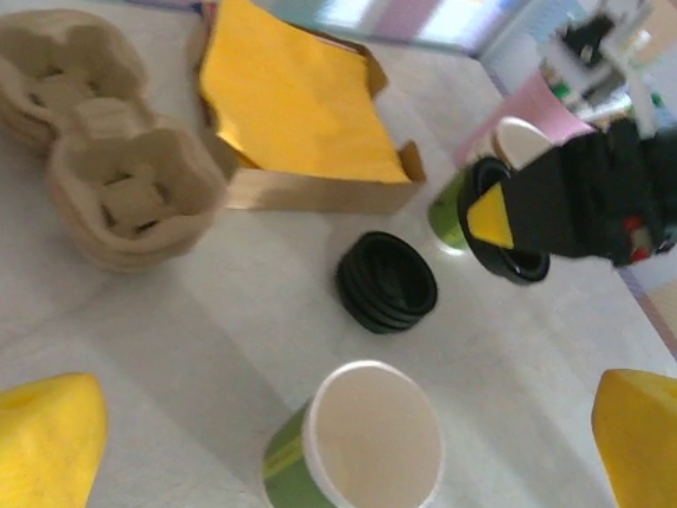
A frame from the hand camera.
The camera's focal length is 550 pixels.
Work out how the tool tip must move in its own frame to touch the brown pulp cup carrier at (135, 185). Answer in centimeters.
Left by 15.7 cm, down by 10.2 cm and forward by 30.7 cm
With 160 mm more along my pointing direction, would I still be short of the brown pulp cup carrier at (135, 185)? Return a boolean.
True
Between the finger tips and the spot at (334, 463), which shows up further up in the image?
The finger tips
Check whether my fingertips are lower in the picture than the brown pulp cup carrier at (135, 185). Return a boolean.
True
